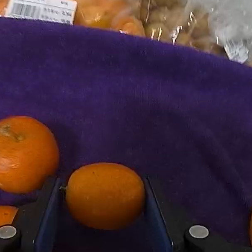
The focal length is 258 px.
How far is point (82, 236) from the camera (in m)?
0.125
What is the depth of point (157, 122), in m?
0.174
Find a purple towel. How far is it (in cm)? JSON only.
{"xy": [127, 87], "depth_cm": 18.3}
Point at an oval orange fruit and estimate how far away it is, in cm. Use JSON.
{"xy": [104, 196], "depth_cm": 10.0}
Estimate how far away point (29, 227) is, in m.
0.078
